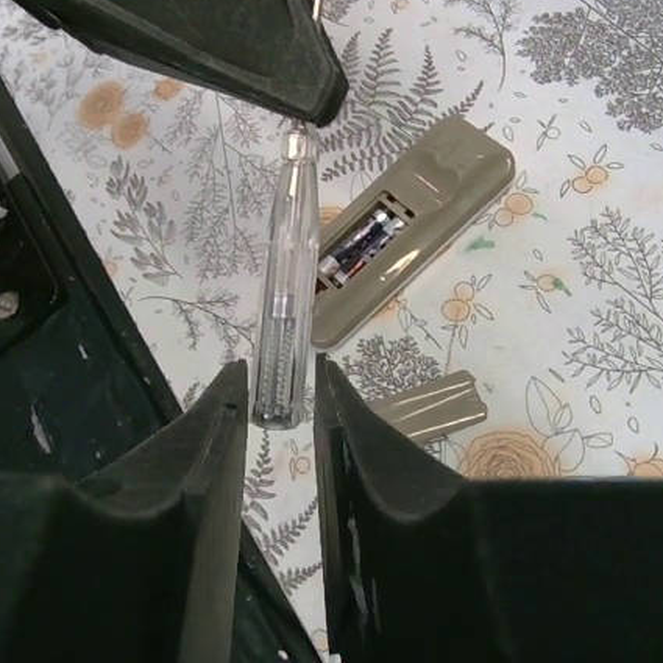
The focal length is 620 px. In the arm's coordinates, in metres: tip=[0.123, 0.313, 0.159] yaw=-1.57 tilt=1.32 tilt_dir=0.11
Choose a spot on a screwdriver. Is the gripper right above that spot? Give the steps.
Screwdriver: at (278, 365)
Spot straight below the gripper: (281, 374)
Error right in the image ≈ 0.003 m
Error up in the image ≈ 0.000 m
Image right, in the arm's axes = (cos(yaw), sin(yaw)) = (cos(-1.57), sin(-1.57)) = (0.001, -1.000)
Image up, in the arm's axes = (-sin(yaw), cos(yaw)) = (1.000, 0.001)
Move = error right × image right + error up × image up = 0.003 × (0.001, -1.000) + 0.000 × (1.000, 0.001) = (0.000, -0.003) m
Target = tip + move = (0.123, 0.313) + (0.000, -0.003) = (0.123, 0.310) m
Distance to move = √(0.000² + (-0.003)²) = 0.003 m
Lined up (within 0.02 m)? 0.003 < 0.02, so yes
